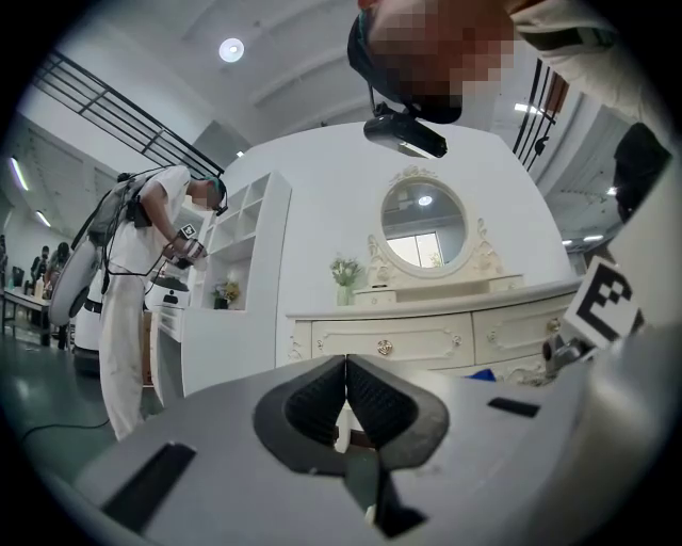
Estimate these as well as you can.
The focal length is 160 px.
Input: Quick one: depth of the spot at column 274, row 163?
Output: Roughly 1691 millimetres from the viewpoint.
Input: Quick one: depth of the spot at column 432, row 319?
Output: Roughly 326 millimetres from the viewpoint.
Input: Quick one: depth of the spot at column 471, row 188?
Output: Roughly 709 millimetres from the viewpoint.
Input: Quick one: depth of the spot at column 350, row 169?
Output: Roughly 1122 millimetres from the viewpoint.
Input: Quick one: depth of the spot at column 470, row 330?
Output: Roughly 292 millimetres from the viewpoint.
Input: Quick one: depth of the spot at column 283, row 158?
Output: Roughly 1633 millimetres from the viewpoint.
